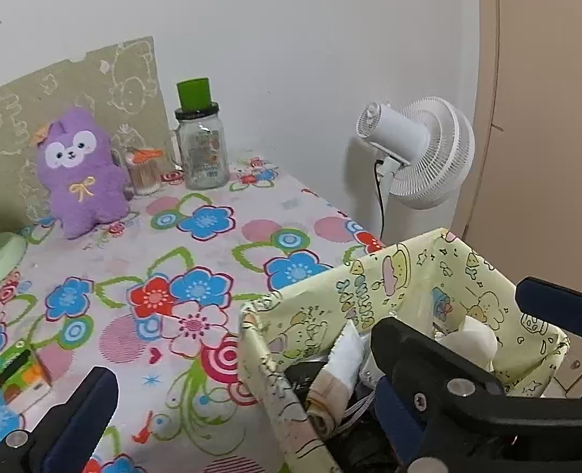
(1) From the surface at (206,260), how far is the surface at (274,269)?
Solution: Around 8.5 centimetres, point to point.
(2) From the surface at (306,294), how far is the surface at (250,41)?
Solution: Around 58.1 centimetres, point to point.
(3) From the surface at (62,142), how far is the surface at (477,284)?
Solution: Around 58.3 centimetres, point to point.
